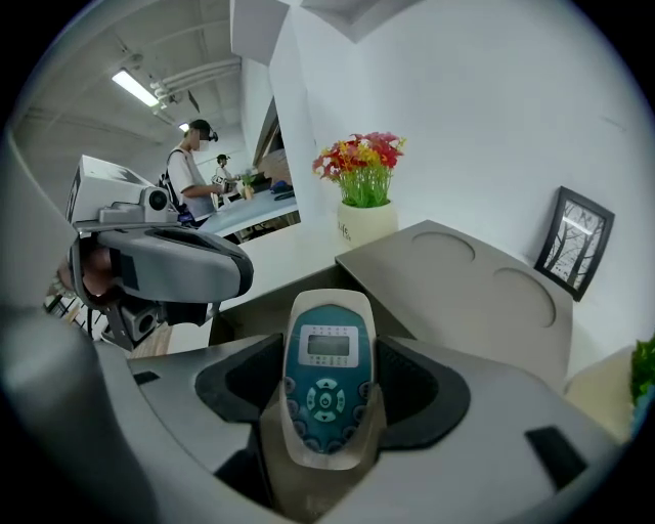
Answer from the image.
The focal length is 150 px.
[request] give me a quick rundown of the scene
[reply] A gripper's black fingers are around a teal and cream handheld device with a small screen and buttons. Behind it are a white counter with a vase of colorful flowers, a grey panel with round recesses and a black-framed tree picture by a white wall. On the left there's another grey and white gripper device, with people standing at a table in the background.
[request] depth of point 299,367
[reply] 0.075 m
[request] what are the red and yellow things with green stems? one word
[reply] flowers
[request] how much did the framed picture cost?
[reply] can't tell from the photo
